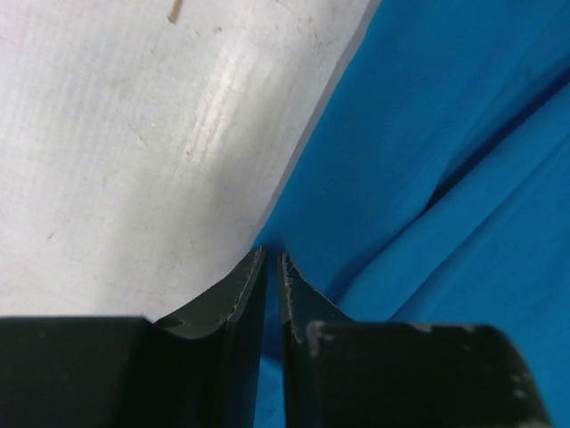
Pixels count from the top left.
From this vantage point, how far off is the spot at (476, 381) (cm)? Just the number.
3.1
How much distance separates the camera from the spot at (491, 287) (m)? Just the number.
0.169
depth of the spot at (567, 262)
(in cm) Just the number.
16.8
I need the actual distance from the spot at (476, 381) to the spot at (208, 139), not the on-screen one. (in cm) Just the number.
13.5
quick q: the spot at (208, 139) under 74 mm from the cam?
no
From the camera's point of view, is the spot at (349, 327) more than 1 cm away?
yes
